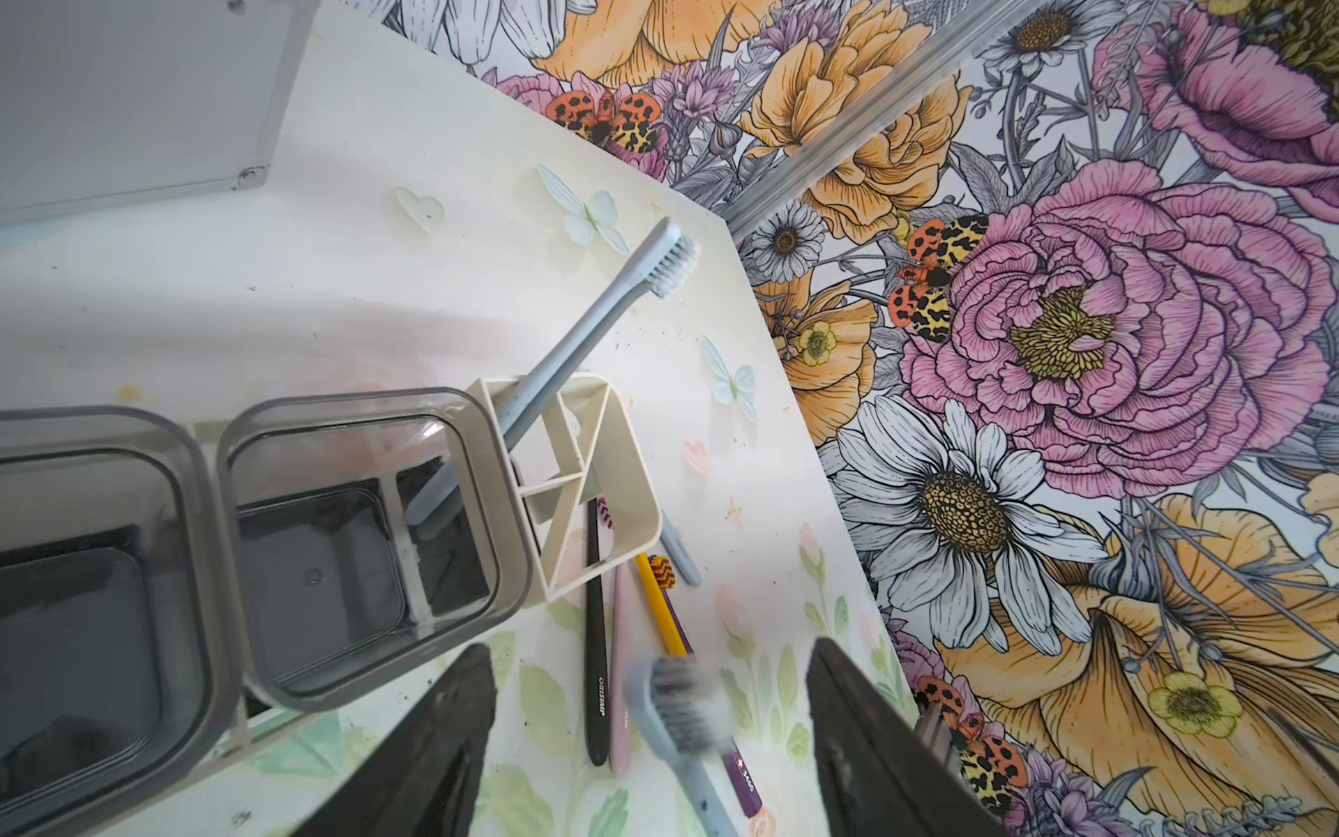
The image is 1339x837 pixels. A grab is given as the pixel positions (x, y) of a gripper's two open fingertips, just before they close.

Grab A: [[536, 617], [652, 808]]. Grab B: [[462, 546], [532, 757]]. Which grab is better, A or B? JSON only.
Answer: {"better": "A", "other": "slips"}

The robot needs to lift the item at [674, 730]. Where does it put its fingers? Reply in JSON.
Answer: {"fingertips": [[542, 783], [640, 656]]}

